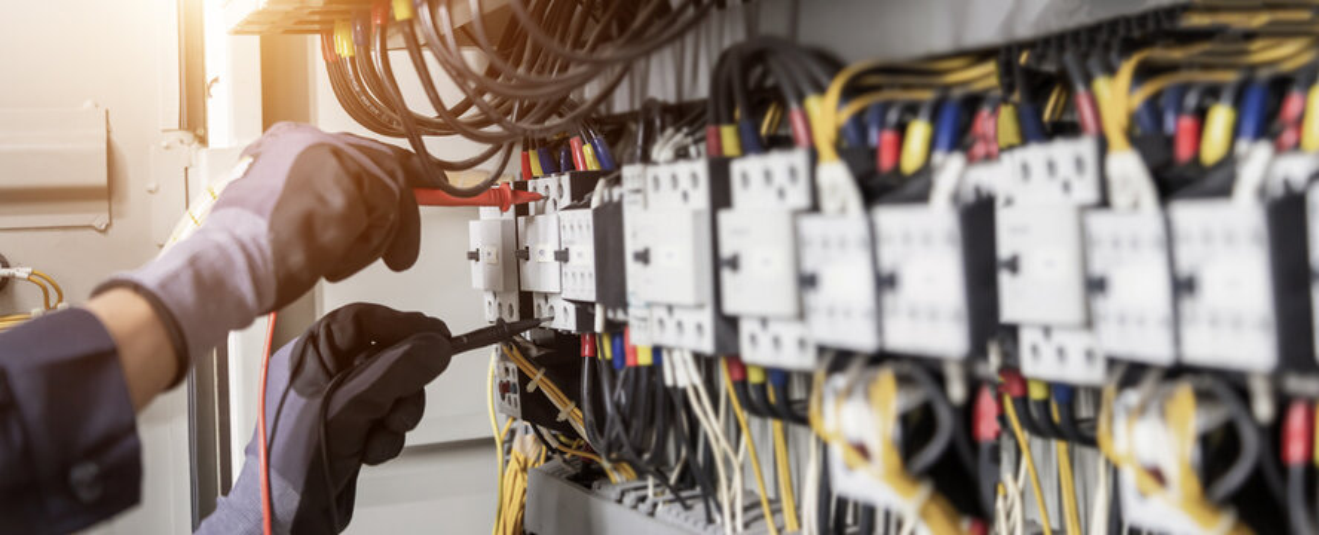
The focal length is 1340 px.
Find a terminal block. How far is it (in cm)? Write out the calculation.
Position in the image: (767, 257)
Edge pixels: (764, 155), (768, 366)
Span in pixels = √((768 - 764)² + (366 - 155)²) = 211 px
Physical span ≈ 9.0 cm
Distance from the camera = focal length · physical span / span in pixels = 1340 · 9.0 / 211 = 57.2 cm
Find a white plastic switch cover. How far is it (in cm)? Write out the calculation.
Position in the image: (632, 251)
Edge pixels: (632, 165), (639, 345)
Span in pixels = √((639 - 632)² + (345 - 165)²) = 180 px
Physical span ≈ 8.7 cm
Distance from the camera = focal length · physical span / span in pixels = 1340 · 8.7 / 180 = 64.8 cm
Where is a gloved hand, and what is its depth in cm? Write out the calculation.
Position in the image: (282, 234)
Edge pixels: (155, 308), (413, 156)
Span in pixels = √((413 - 155)² + (308 - 156)²) = 299 px
Physical span ≈ 14.3 cm
Distance from the camera = focal length · physical span / span in pixels = 1340 · 14.3 / 299 = 64.1 cm
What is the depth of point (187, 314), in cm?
59.1
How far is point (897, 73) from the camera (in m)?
0.567
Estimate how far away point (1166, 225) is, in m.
0.462
